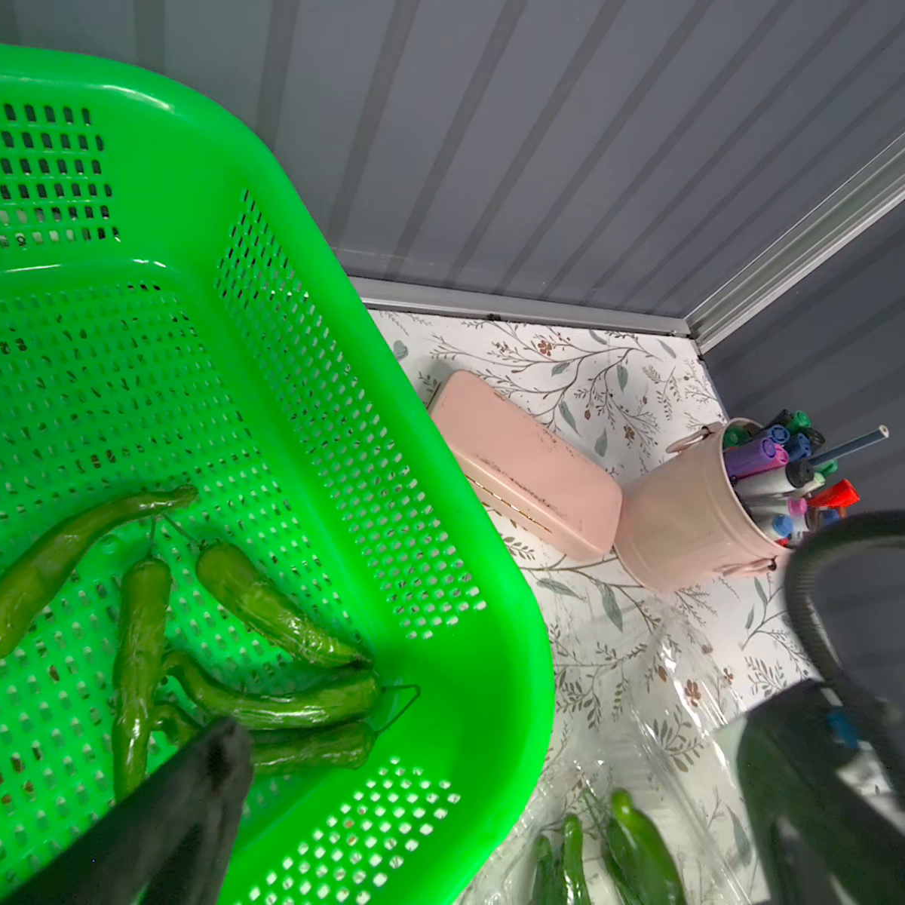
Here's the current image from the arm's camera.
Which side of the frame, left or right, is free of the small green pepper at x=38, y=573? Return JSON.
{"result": "right"}
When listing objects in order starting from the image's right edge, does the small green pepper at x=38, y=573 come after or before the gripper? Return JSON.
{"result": "after"}
